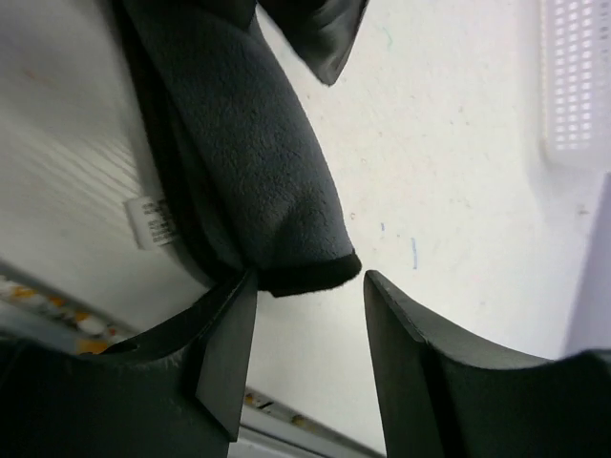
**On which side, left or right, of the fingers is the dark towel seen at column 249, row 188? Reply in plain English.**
Relative to the end effector, the dark towel seen at column 249, row 188 falls on the left.

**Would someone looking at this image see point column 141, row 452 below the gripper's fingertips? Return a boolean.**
True.

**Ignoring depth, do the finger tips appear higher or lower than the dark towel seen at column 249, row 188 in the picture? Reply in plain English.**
In the picture, the finger tips appear lower than the dark towel seen at column 249, row 188.

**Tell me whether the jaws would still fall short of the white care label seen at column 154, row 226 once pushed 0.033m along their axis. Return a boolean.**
false

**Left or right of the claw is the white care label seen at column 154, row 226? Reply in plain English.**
In the photo, the white care label seen at column 154, row 226 is found to the left of the gripper.

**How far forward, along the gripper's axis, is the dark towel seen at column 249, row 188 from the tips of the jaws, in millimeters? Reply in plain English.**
In the gripper's forward direction, the gap from the tips to the dark towel seen at column 249, row 188 measures 23mm.

